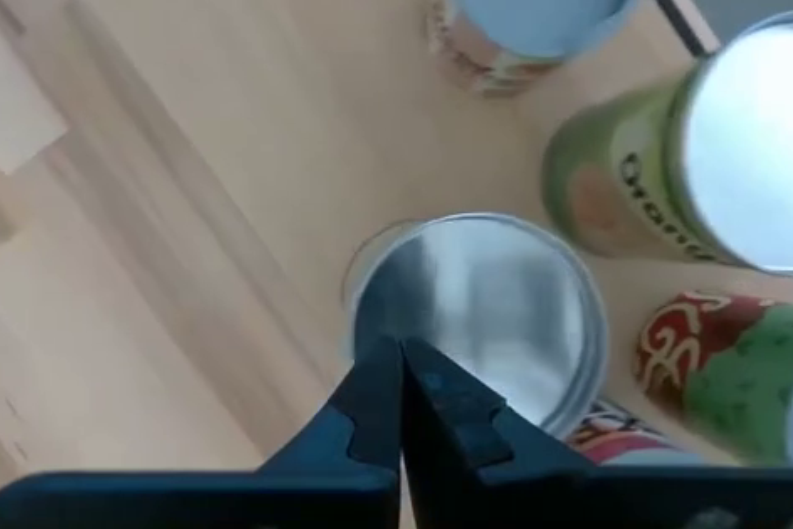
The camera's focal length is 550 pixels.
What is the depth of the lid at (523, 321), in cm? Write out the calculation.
Physical span ≈ 6.3 cm
Edge pixels: (377, 265), (606, 354)
Span in pixels = sqrt((606 - 377)^2 + (354 - 265)^2) = 246 px
Depth = focal length * physical span / span in pixels = 550 * 6.3 / 246 = 14.1 cm
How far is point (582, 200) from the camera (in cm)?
19.8
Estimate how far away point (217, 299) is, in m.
0.284
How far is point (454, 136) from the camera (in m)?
0.235
